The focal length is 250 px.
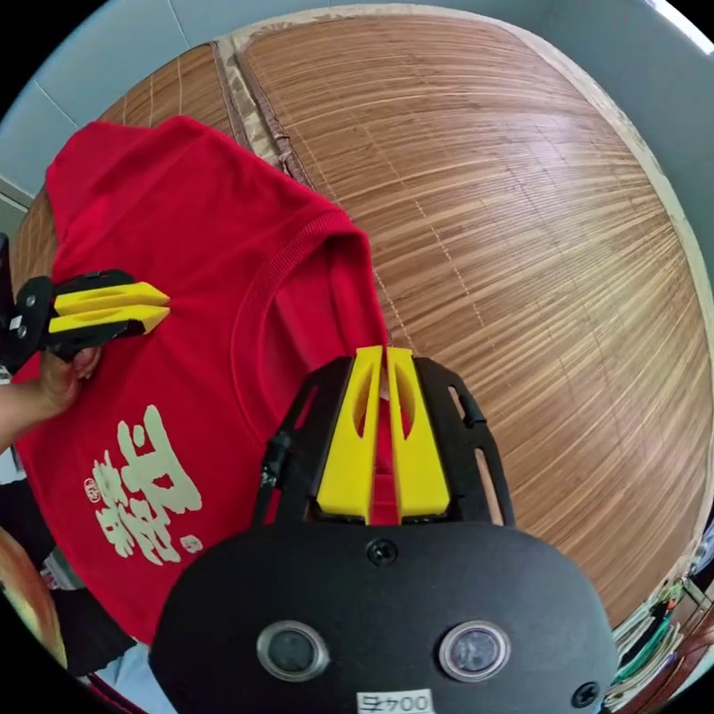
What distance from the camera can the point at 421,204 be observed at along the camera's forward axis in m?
0.154

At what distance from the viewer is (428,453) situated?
70 millimetres

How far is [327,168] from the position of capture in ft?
0.510

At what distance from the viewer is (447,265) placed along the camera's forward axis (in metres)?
0.152

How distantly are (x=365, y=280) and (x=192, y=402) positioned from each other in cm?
13.8

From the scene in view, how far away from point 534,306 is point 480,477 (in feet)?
0.485

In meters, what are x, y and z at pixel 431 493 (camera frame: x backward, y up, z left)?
(-0.060, -0.037, -0.019)

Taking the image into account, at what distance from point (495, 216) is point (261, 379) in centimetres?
19.7

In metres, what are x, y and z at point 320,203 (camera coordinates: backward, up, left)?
(-0.134, 0.090, 0.023)

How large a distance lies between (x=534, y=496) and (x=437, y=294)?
172mm

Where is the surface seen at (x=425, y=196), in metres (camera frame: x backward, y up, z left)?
(-0.154, 0.114, -0.046)

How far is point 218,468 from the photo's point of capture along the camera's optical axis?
0.149 meters

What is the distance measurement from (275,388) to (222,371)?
3.8 cm

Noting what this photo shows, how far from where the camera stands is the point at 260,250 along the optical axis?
5.68 inches

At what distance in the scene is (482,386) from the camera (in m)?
0.150

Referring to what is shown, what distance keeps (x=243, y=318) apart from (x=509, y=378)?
176 mm

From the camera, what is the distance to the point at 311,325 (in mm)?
147

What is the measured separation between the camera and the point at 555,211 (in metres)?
0.154
